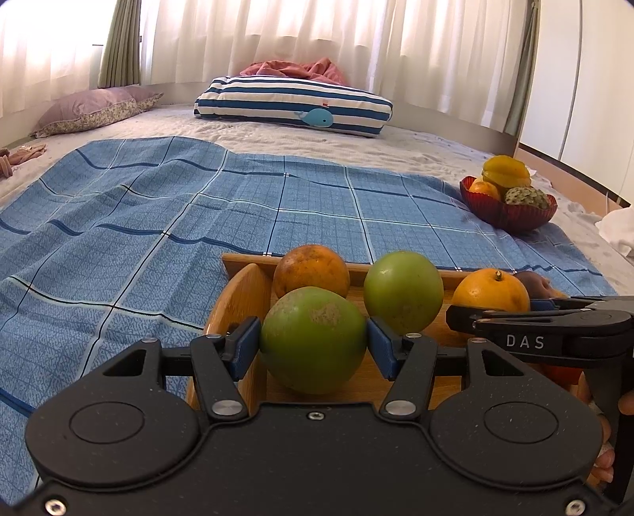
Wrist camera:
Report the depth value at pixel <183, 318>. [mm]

About 192 mm.

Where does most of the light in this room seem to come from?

Bright daylight comes in through the curtained windows at the back.

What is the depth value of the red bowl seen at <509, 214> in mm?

Estimated at 441 mm.

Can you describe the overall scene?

A black gripper is in front of a wooden tray of round green and orange items, set on a bed. The bed has a blue plaid cloth over it, with a red bowl and pillows farther back. Pale curtains cover the windows behind it.

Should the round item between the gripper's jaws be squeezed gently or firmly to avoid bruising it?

Gently

